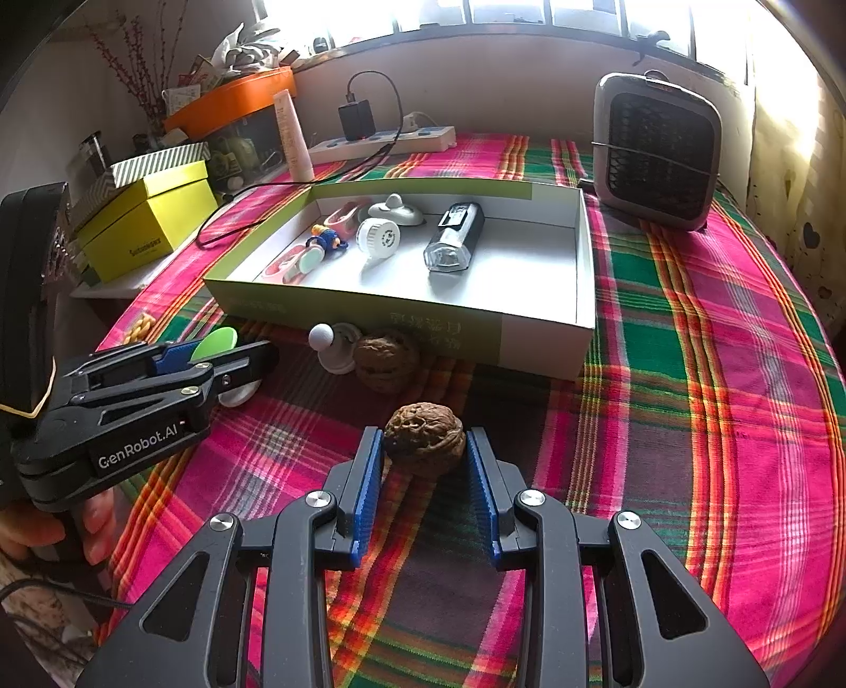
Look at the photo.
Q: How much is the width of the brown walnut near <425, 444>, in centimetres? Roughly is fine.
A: Just about 3cm.
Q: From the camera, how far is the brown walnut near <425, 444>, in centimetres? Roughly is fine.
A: 11cm from the camera.
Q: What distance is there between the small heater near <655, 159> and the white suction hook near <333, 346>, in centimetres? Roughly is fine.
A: 28cm
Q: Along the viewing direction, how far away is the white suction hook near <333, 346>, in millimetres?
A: Looks like 153mm.
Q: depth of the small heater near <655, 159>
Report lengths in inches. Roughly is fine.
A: 7in or so.
